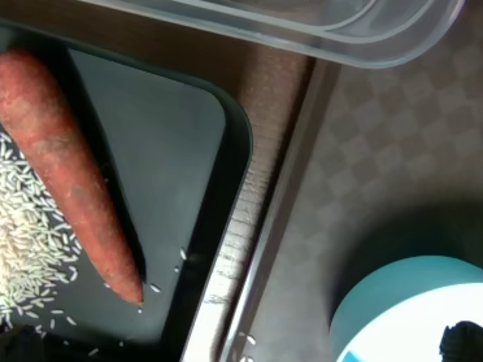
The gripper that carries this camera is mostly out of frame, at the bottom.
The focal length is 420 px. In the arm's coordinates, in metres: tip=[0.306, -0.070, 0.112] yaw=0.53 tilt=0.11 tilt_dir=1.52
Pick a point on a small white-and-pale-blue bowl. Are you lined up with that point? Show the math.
Small white-and-pale-blue bowl: pixel (429, 292)
Going straight down, the gripper lands at: (225, 185)
Offset right in the picture ≈ 0.087 m
Offset up in the picture ≈ -0.036 m
Picture right, in the arm's axes = (cos(yaw), sin(yaw)) = (cos(0.53), sin(0.53)) = (0.863, 0.506)
Picture up, in the arm's axes = (-sin(yaw), cos(yaw)) = (-0.506, 0.863)
Move = offset right * picture right + offset up * picture up = 0.087 * (0.863, 0.506) + (-0.036) * (-0.506, 0.863) = (0.093, 0.013) m
New position = tip + move = (0.306, -0.070) + (0.093, 0.013) = (0.399, -0.057) m
Distance to move = sqrt(0.093^2 + 0.013^2) = 0.094 m
Lined up (within 0.02 m)? 0.094 >= 0.02, so no
